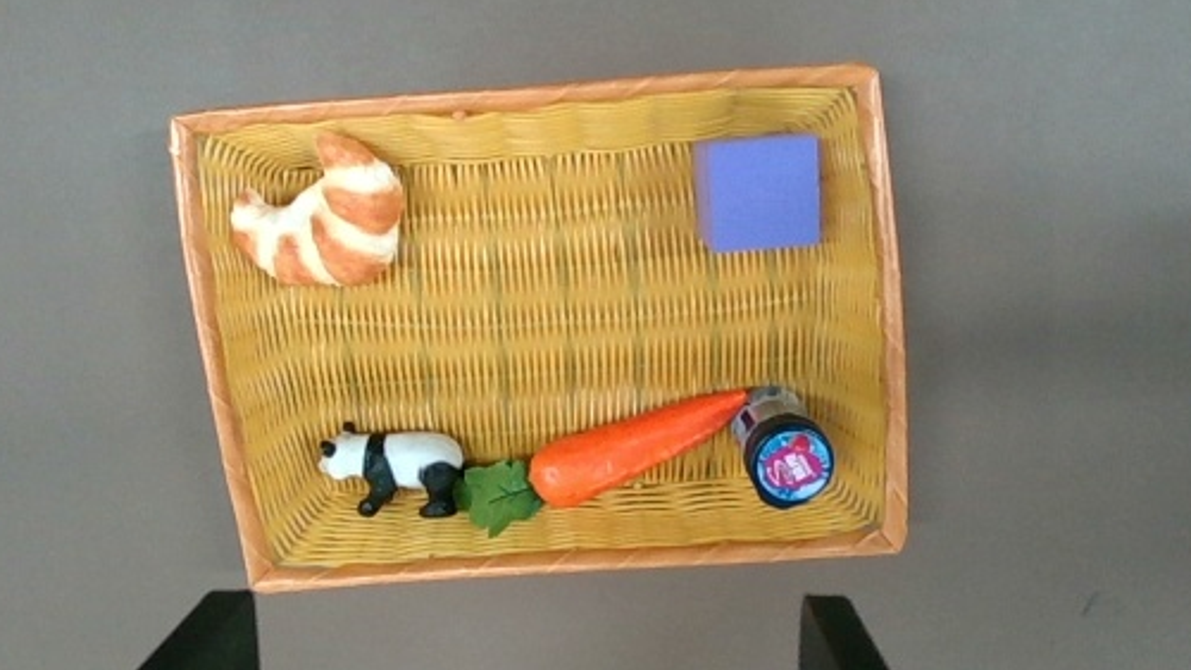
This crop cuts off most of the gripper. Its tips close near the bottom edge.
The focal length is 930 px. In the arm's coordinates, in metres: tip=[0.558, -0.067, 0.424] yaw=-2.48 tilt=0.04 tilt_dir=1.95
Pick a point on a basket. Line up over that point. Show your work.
Basket: at (556, 301)
Going straight down, the gripper lands at: (577, 316)
Gap right in the picture ≈ -0.014 m
Gap up in the picture ≈ 0.010 m
Picture right, in the arm's axes = (cos(yaw), sin(yaw)) = (cos(-2.48), sin(-2.48)) = (-0.789, -0.614)
Picture up, in the arm's axes = (-sin(yaw), cos(yaw)) = (0.614, -0.789)
Move = gap right × picture right + gap up × picture up = -0.014 × (-0.789, -0.614) + 0.010 × (0.614, -0.789) = (0.017, 0.001) m
Goal = tip + move = (0.558, -0.067) + (0.017, 0.001) = (0.575, -0.066) m
Distance to move = √(0.017² + 0.001²) = 0.017 m
Already lined up (within 0.02 m)? 0.017 < 0.02, so yes
